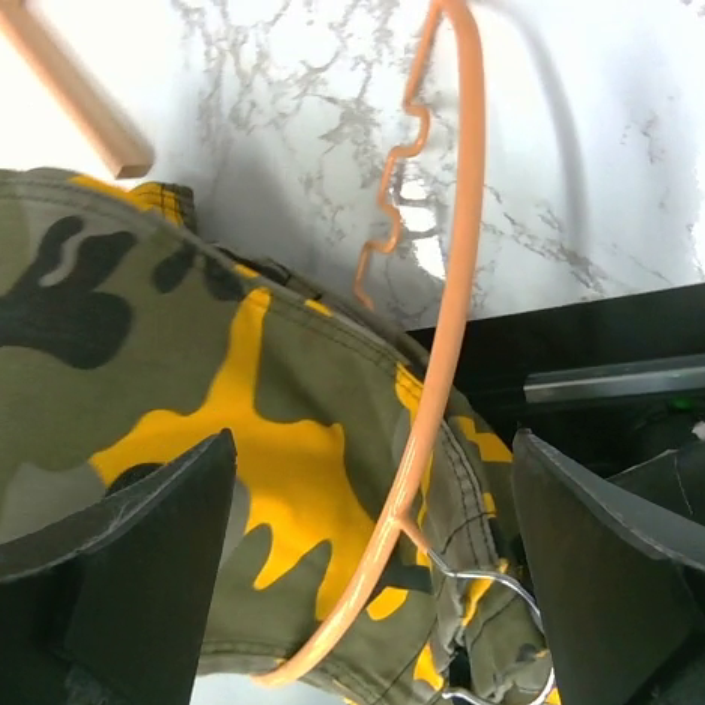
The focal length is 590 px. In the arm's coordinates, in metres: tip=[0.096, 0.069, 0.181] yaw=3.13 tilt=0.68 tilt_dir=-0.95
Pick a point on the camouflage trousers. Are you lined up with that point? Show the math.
Camouflage trousers: at (83, 338)
Going straight down, the gripper lands at: (520, 299)
Offset right in the picture ~ -0.121 m
Offset up in the picture ~ 0.009 m, after correcting for the viewing angle (in raw pixels, the point is below the landing spot)
Picture right, in the arm's axes = (cos(yaw), sin(yaw)) = (cos(3.13), sin(3.13)) = (-1.000, 0.012)
Picture up, in the arm's axes = (-sin(yaw), cos(yaw)) = (-0.012, -1.000)
Move = offset right * picture right + offset up * picture up = -0.121 * (-1.000, 0.012) + 0.009 * (-0.012, -1.000) = (0.121, -0.010) m
New position = tip + move = (0.096, 0.069) + (0.121, -0.010) = (0.217, 0.059) m
Length of the move = sqrt(0.121**2 + (-0.010)**2) = 0.121 m
Lined up (within 0.02 m)? 0.121 >= 0.02, so no
